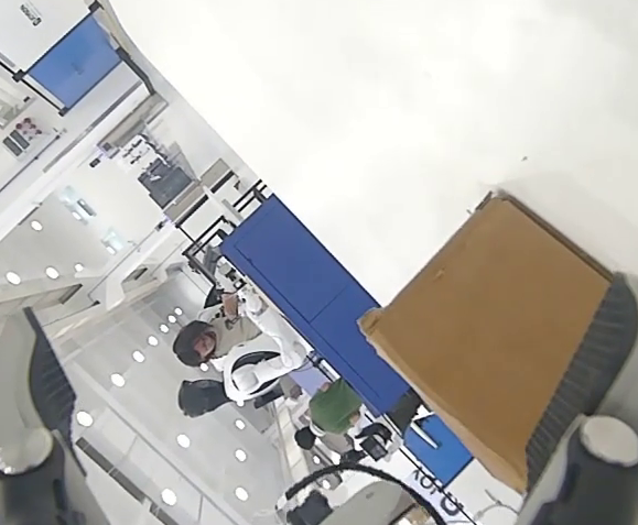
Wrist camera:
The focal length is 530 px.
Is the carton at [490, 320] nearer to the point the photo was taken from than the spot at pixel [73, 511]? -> no
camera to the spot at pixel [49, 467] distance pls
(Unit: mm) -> 79 millimetres
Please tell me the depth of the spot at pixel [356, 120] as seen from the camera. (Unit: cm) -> 30.2 centimetres
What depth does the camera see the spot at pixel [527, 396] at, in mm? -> 194 millimetres
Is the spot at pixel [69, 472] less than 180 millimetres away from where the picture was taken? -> yes
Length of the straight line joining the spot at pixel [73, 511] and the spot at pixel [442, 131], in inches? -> 8.2 inches
